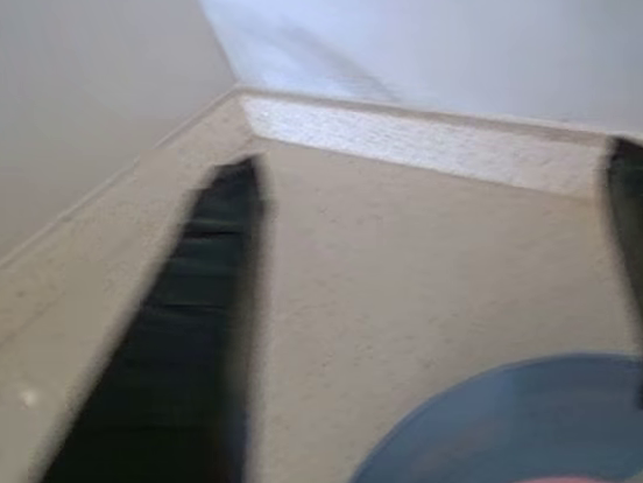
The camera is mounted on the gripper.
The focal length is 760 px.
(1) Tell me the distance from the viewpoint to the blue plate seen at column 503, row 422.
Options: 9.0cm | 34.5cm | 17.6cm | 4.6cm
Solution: 34.5cm
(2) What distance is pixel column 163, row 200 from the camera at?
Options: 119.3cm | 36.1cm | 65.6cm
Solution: 65.6cm
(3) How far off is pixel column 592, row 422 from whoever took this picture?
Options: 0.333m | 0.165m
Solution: 0.333m
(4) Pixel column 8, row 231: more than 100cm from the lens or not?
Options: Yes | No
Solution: No
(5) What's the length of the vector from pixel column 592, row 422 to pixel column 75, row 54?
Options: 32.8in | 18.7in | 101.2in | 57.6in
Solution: 18.7in
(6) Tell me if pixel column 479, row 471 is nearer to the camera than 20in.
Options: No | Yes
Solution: Yes
